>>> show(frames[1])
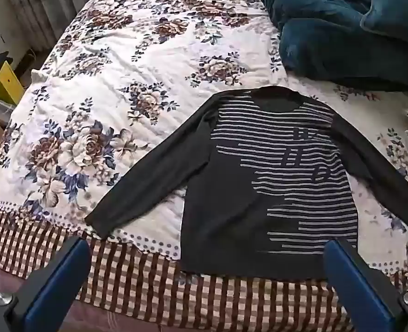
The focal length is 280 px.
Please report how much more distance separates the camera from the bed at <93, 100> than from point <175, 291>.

Approx. 345 mm

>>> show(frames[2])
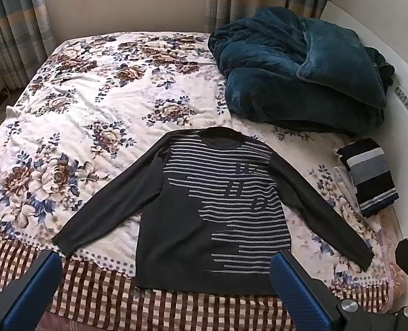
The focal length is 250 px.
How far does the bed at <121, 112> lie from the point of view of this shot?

Approx. 1037 mm

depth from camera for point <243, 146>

Approx. 975 mm

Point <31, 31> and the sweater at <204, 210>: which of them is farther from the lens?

Point <31, 31>

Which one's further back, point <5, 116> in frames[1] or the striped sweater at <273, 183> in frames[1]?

Point <5, 116> in frames[1]

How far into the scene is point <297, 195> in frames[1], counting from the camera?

Approx. 730 mm

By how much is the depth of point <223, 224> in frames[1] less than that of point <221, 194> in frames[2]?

140 mm

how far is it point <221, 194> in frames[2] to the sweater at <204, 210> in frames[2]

Approx. 87 mm

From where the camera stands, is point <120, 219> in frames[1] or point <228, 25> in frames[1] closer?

Point <120, 219> in frames[1]

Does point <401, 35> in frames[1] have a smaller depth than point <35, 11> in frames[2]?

Yes

